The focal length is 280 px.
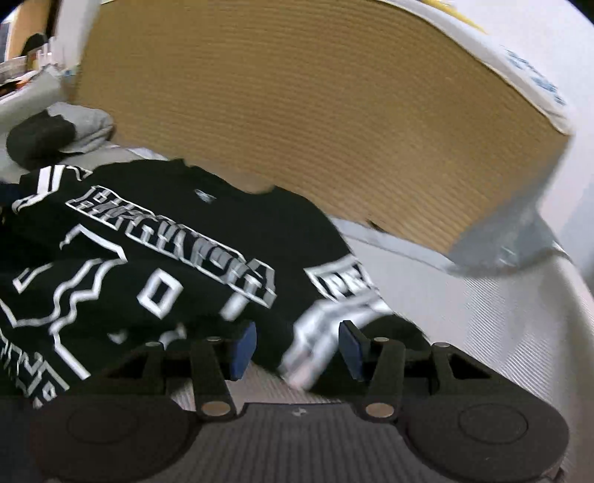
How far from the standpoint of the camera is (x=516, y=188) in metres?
0.345

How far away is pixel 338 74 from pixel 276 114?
4.58 inches

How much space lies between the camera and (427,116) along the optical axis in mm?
334

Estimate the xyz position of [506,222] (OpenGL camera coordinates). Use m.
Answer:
(0.353, 0.068, -0.377)

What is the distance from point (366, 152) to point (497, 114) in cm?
22.6

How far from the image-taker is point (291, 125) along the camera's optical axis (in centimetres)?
38.6

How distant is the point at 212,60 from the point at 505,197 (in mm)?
549

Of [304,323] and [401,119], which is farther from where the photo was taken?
[401,119]

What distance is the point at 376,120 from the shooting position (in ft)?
1.167

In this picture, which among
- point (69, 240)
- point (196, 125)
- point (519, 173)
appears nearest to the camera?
point (69, 240)

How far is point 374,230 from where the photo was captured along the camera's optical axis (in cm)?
42.0

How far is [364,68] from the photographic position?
1.042 feet

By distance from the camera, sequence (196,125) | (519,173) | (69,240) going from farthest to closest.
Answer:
(196,125)
(519,173)
(69,240)

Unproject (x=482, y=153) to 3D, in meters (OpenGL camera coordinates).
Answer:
(0.279, 0.168, -0.336)

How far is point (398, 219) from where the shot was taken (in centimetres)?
41.0

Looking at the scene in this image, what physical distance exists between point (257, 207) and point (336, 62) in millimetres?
248

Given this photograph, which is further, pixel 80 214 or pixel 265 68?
pixel 265 68

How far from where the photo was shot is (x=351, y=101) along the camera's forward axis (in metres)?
0.349

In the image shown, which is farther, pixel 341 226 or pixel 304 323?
pixel 341 226

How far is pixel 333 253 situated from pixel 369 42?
1.028 ft

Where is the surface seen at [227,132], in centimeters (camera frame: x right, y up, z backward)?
(-12.6, 21.7, -41.6)

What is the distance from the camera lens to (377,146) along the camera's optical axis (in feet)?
1.226

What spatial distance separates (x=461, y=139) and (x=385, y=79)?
0.473 feet
